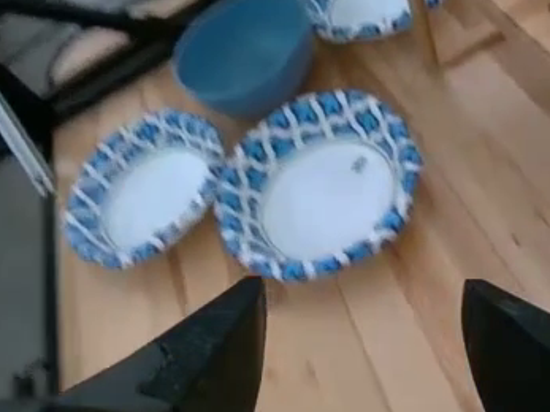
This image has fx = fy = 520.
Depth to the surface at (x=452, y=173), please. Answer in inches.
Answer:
I'd say 17.1in.
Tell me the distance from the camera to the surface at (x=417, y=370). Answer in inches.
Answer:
The depth is 14.3in.
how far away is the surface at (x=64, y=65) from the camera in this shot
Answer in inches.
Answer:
It's roughly 31.8in from the lens.
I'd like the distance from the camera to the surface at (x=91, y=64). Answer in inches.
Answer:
I'd say 30.4in.
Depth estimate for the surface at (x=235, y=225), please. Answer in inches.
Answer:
Close to 18.1in.
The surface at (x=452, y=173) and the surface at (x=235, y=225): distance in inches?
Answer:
Just about 7.7in.
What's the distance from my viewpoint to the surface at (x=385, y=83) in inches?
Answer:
20.6in or so.
